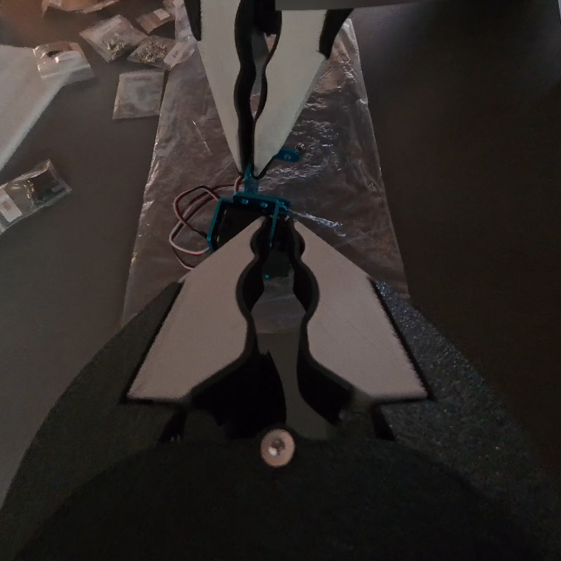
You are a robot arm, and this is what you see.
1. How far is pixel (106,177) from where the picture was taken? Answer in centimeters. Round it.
The camera is 23 cm from pixel (106,177).
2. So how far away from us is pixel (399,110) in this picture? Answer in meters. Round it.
0.24 m.
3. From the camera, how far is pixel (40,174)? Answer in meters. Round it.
Roughly 0.23 m.
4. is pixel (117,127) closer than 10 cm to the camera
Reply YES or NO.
NO
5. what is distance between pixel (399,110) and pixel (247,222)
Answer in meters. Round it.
~0.18 m
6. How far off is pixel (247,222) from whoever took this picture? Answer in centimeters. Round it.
It's 15 cm away.
